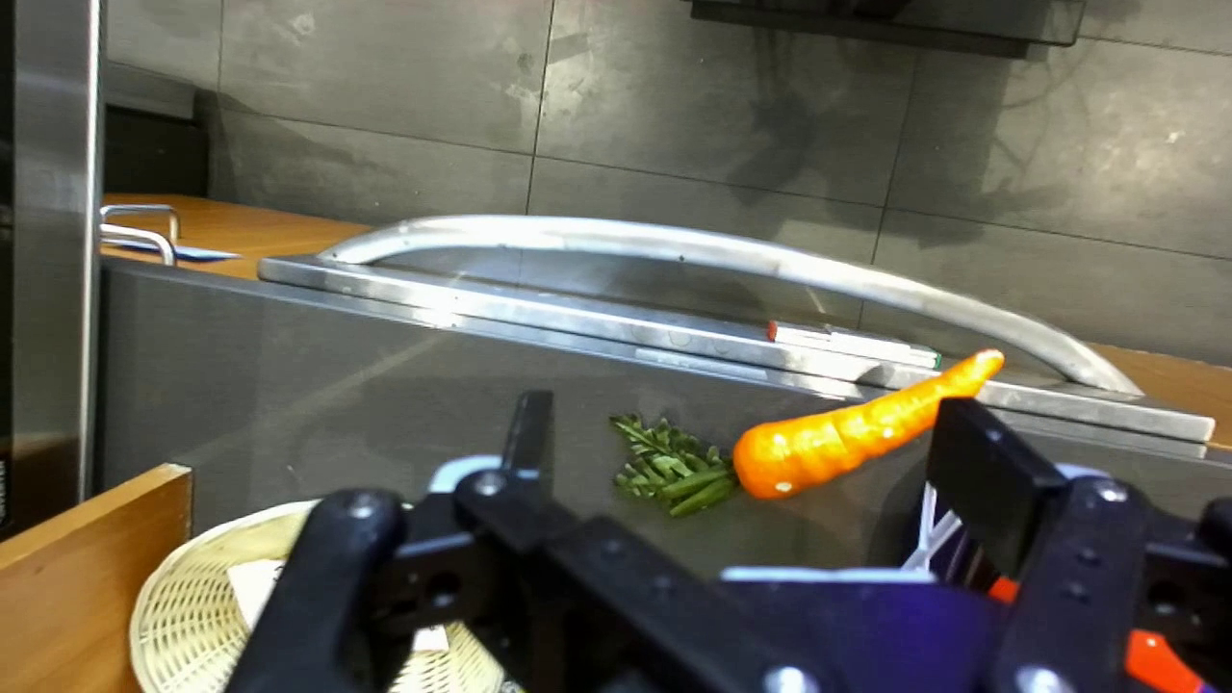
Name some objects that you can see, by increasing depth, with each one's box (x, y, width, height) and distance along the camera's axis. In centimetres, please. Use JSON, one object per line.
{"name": "orange carrot", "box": [732, 349, 273, 150], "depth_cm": 36.1}
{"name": "wicker basket", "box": [129, 501, 374, 192], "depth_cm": 44.7}

